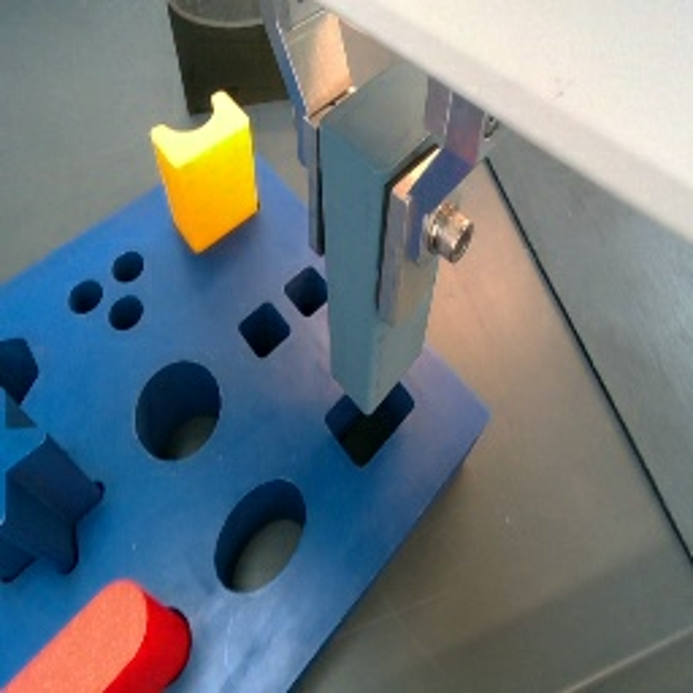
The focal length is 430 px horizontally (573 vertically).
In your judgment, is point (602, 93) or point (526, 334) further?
point (526, 334)

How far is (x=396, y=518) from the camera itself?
0.200 meters

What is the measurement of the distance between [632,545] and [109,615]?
27.6 centimetres

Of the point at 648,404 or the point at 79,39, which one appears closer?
the point at 648,404

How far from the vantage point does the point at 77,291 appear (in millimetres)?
247

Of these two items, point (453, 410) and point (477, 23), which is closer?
point (477, 23)

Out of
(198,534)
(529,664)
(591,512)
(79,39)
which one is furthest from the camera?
(79,39)

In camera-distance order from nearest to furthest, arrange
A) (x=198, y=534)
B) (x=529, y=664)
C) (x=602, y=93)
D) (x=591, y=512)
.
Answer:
(x=602, y=93) → (x=198, y=534) → (x=529, y=664) → (x=591, y=512)

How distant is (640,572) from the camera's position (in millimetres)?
245

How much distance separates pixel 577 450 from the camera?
27.5 cm

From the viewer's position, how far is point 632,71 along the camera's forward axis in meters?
0.063

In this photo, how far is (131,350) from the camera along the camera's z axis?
0.754ft

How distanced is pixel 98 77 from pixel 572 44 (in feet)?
1.537

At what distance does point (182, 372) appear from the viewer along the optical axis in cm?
23.4

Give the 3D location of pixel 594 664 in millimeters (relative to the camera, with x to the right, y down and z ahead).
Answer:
(136, 126, 224)

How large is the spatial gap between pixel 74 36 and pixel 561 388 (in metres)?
0.525

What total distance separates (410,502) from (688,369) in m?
0.201

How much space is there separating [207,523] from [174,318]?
3.65 inches

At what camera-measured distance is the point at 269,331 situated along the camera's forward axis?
0.864 feet

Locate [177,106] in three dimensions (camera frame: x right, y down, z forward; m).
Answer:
(-0.152, -0.172, 0.398)

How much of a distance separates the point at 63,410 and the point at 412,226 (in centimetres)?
19.2

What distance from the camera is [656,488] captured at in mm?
265

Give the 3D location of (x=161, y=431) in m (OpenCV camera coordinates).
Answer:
(-0.104, 0.036, 0.246)
